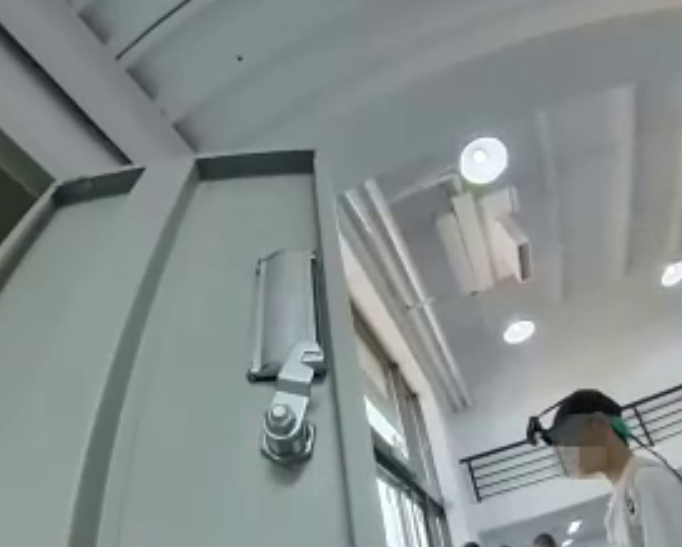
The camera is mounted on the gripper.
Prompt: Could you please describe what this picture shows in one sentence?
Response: A low, upward-looking view shows a grey-green metal panel with a silver latch on it, with a person in a dark cap and white top at the lower right beneath a white ceiling with round lights.

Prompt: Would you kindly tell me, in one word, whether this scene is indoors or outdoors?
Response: Indoors

Prompt: How far back from the lens is the point at (194, 447)?
Response: Its depth is about 0.14m.

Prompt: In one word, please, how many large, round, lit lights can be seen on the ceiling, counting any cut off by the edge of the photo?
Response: Three

